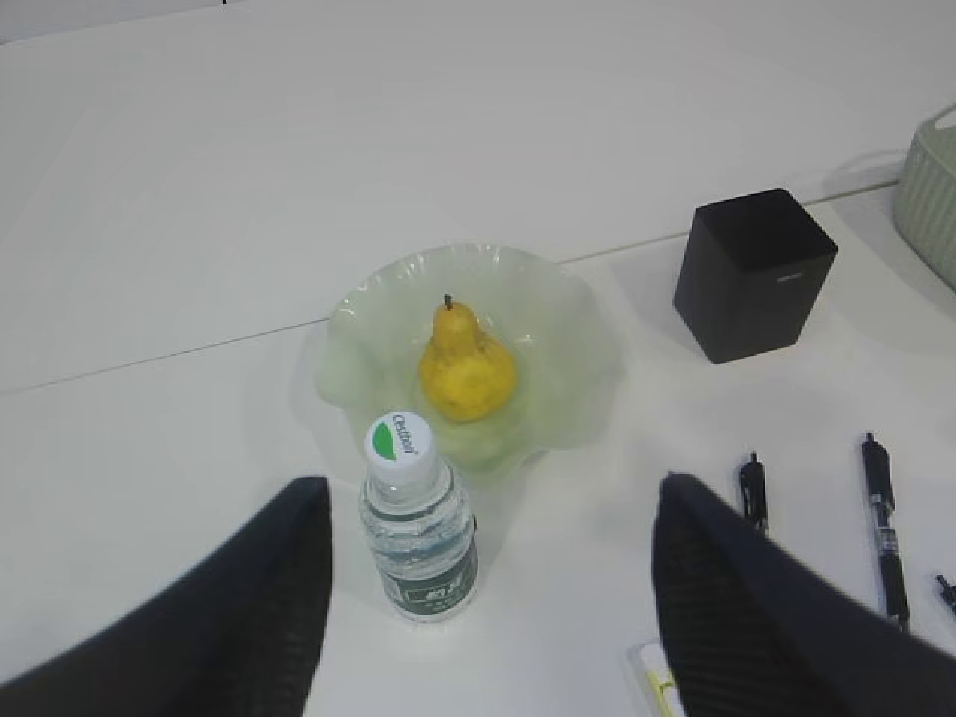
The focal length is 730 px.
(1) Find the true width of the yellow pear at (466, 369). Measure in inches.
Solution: 2.8 inches.
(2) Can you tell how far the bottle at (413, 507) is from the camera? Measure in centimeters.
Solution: 35.2 centimeters.
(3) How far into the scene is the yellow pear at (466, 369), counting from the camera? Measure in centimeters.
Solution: 51.0 centimeters.
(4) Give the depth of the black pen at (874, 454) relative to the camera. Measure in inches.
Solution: 20.1 inches.
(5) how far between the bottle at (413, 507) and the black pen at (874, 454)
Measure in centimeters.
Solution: 34.4 centimeters.
